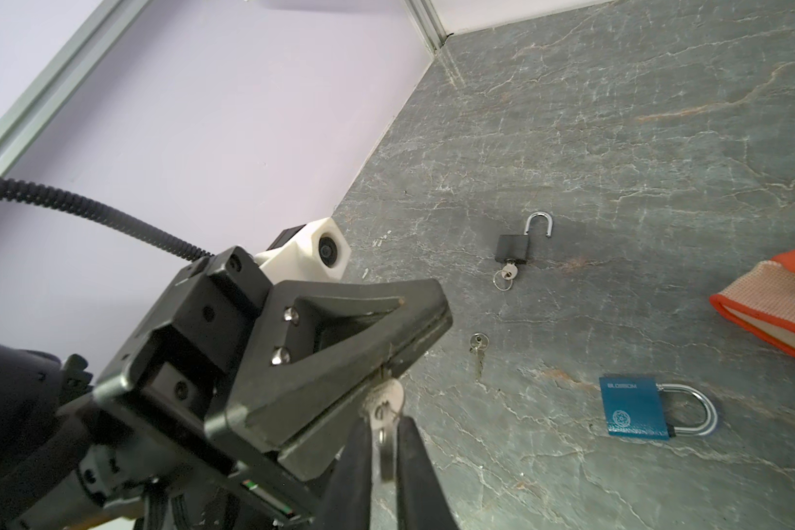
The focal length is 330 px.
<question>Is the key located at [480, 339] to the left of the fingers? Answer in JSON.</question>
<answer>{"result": false}</answer>
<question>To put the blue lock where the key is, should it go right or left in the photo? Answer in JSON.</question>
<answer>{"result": "left"}</answer>
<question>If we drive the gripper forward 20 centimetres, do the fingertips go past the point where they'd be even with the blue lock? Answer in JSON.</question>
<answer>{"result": true}</answer>
